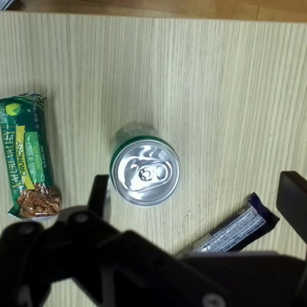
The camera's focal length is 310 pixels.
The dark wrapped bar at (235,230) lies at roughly 360 millimetres from the camera.
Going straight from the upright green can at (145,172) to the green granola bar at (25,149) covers 139 millimetres.
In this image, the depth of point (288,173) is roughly 155 millimetres.
